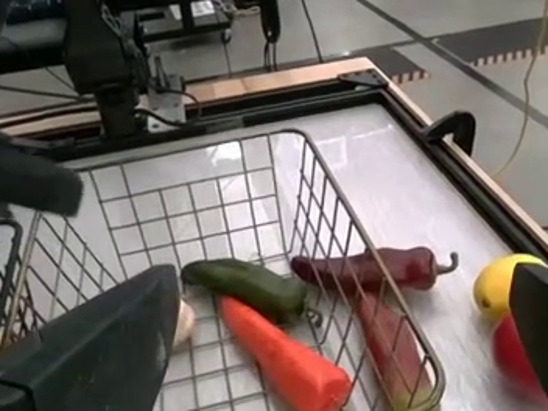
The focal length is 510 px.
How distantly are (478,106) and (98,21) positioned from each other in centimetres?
218.8

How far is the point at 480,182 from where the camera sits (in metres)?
0.537

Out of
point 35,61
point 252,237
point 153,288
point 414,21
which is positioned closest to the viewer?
point 153,288

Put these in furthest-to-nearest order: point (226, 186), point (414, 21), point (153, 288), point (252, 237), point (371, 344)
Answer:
1. point (414, 21)
2. point (226, 186)
3. point (252, 237)
4. point (371, 344)
5. point (153, 288)

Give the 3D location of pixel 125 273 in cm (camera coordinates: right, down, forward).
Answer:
(-14.5, 6.7, 50.5)

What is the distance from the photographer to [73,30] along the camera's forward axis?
0.587 meters

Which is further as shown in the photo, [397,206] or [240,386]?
[397,206]

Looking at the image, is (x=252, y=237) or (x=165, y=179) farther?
(x=165, y=179)

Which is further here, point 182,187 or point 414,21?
point 414,21

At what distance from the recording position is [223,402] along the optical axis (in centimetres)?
37.7

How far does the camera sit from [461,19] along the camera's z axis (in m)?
3.387

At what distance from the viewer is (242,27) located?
3527 mm

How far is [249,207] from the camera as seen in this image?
568 mm

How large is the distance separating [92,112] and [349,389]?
59.5 cm

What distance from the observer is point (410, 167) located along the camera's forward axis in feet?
1.963

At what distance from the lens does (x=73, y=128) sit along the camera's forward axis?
28.49 inches

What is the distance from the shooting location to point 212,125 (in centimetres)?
70.6

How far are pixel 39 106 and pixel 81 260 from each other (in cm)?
47.8

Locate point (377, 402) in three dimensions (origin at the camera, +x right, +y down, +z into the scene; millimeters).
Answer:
(75, 142, 363)

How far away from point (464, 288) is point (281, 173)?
0.856 ft

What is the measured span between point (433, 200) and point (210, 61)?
272.3 cm

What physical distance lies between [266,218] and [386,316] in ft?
0.655

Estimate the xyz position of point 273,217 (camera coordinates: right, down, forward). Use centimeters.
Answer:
(0.0, 1.3, 54.9)
